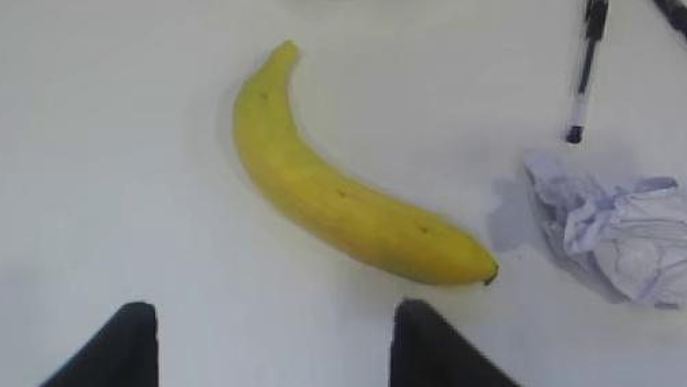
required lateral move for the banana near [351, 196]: right
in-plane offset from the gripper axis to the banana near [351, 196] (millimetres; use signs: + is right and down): [45, 75]
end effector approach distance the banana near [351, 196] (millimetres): 245
